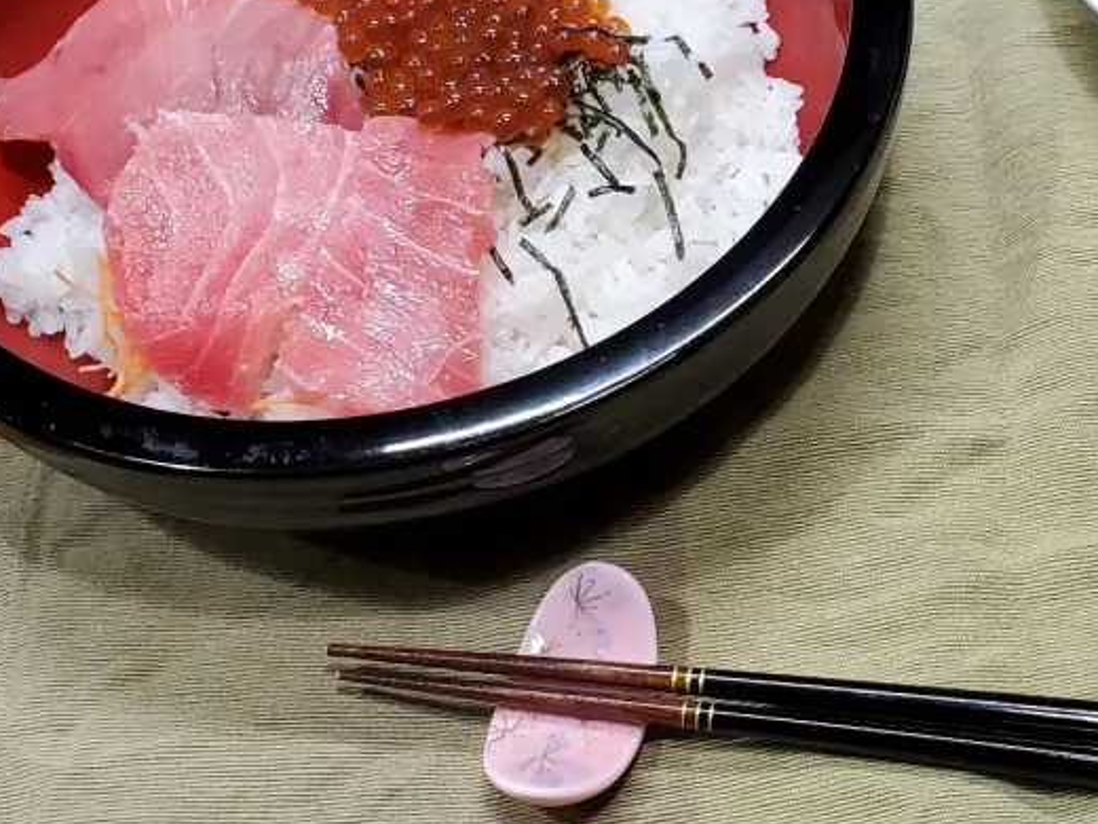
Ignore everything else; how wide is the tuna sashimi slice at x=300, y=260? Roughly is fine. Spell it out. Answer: Seven centimetres
